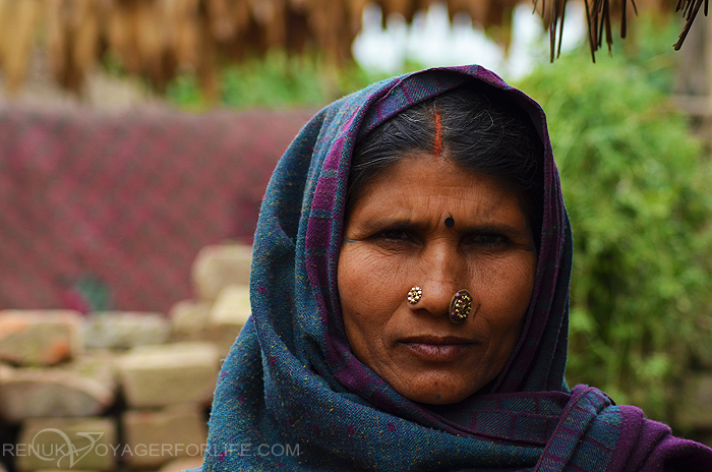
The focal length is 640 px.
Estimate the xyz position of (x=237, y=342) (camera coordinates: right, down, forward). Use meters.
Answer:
(-0.28, 0.25, 1.54)

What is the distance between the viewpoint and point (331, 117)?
1.45m

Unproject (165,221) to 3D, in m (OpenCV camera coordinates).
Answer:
(-1.52, -0.12, 5.13)

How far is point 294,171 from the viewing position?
1469mm

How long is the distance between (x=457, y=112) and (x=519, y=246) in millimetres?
299

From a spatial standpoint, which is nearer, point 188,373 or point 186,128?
point 188,373

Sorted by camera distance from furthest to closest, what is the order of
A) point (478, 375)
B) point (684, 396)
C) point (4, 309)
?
point (4, 309)
point (684, 396)
point (478, 375)

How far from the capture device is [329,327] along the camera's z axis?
1305mm

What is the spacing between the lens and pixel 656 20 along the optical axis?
446 cm

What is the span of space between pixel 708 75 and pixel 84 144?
4.73m

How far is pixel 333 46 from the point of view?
16.4ft

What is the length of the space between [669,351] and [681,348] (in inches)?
3.5

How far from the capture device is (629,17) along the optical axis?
14.3 feet

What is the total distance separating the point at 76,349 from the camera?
4336 millimetres

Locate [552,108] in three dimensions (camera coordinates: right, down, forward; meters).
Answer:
(1.08, -0.70, 3.52)

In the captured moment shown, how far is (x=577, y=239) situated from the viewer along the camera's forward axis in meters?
3.50

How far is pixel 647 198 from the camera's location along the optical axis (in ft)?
11.2

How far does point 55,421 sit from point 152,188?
1907 mm

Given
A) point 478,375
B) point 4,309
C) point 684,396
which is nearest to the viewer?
point 478,375

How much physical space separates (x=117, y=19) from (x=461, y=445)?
16.5 ft

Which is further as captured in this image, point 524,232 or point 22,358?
point 22,358

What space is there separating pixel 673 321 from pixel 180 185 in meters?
3.67

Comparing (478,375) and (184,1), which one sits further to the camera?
(184,1)
